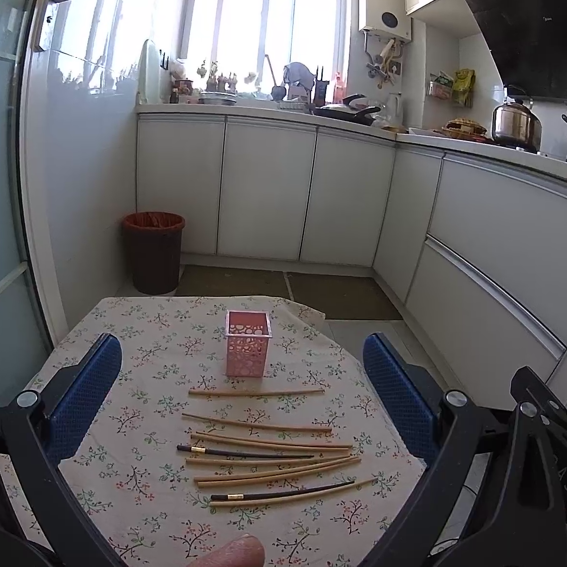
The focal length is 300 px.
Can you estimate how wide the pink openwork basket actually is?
6.9 cm.
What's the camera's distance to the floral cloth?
31.5 cm.
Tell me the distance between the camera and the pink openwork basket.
47.7 cm.
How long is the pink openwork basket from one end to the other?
12.0 cm.
